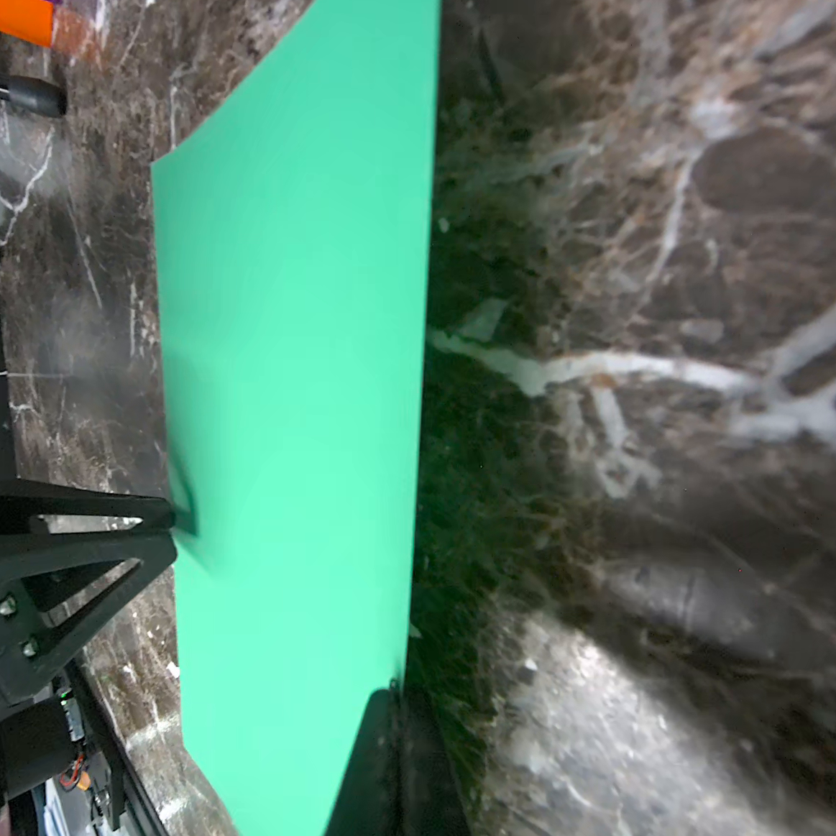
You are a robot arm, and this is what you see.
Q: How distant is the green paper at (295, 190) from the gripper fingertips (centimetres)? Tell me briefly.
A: 13.1 centimeters in a straight line.
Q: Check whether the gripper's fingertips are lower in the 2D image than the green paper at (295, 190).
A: Yes.
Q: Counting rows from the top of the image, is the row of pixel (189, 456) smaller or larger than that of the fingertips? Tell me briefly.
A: The row number is smaller for pixel (189, 456).
